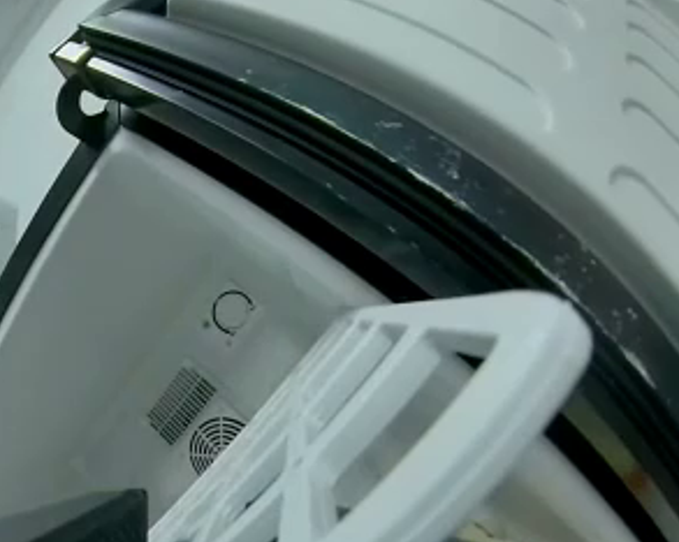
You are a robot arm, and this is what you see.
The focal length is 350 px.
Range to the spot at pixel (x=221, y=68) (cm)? 10.9
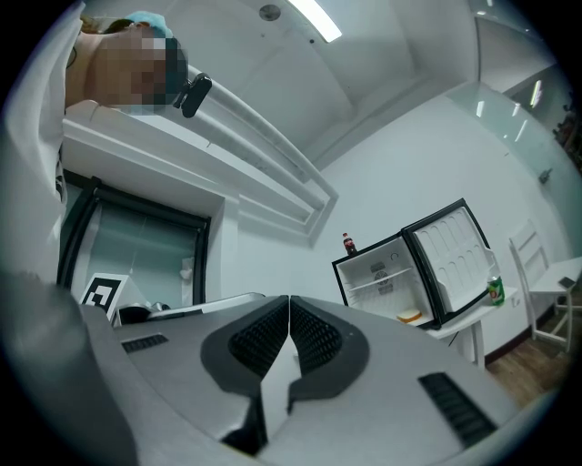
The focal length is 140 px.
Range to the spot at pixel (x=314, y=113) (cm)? 161.7
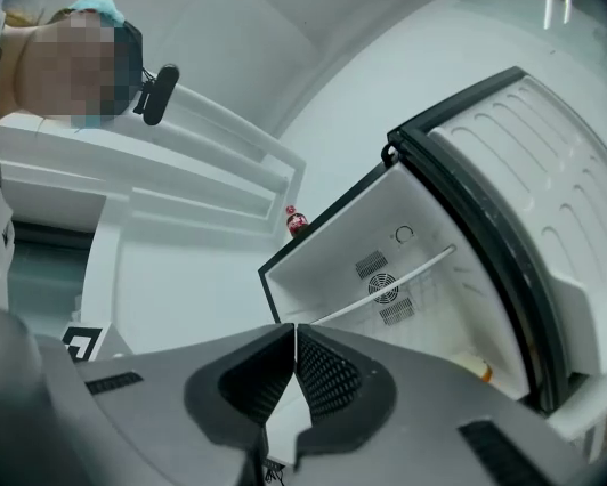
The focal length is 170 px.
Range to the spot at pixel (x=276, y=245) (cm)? 120.0
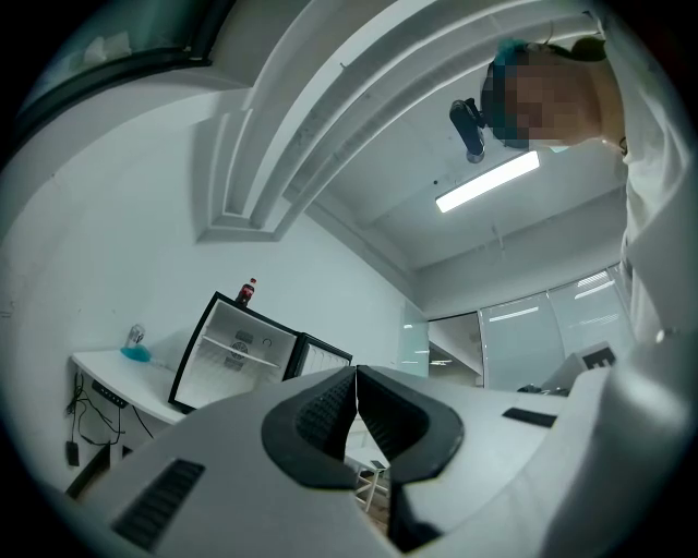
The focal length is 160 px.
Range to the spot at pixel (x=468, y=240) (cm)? 234.4
